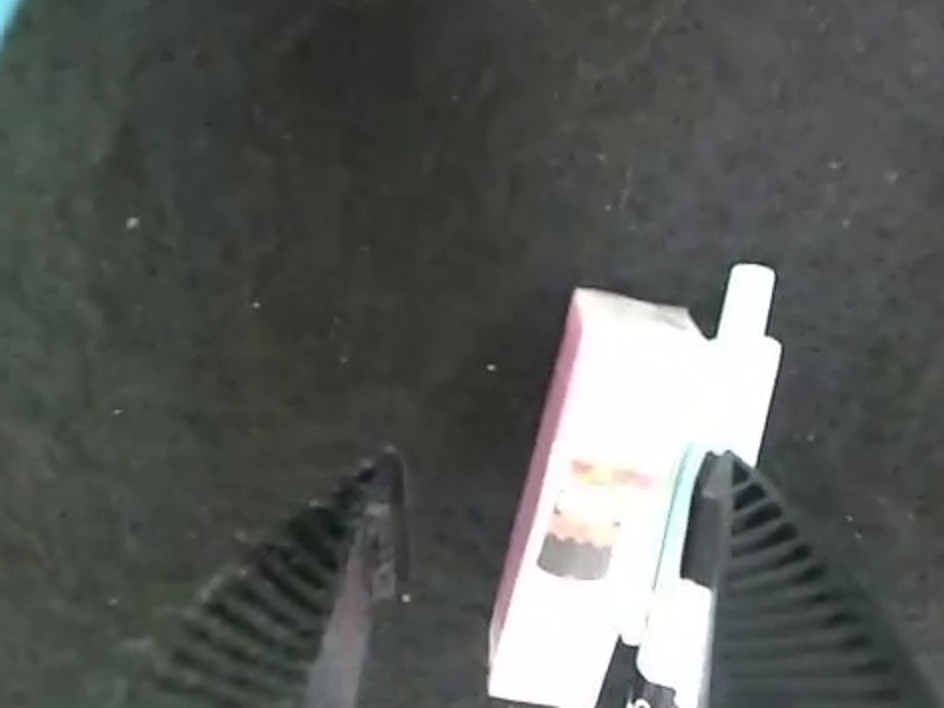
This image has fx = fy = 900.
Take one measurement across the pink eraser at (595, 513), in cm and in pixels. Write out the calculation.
Actual size ≈ 6.1 cm
Edges: (547, 704), (649, 305)
Size in the image = √((649 - 547)² + (704 - 305)²) = 412 px
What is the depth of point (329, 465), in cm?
13.4
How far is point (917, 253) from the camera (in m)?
0.12
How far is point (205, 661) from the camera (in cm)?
9.3
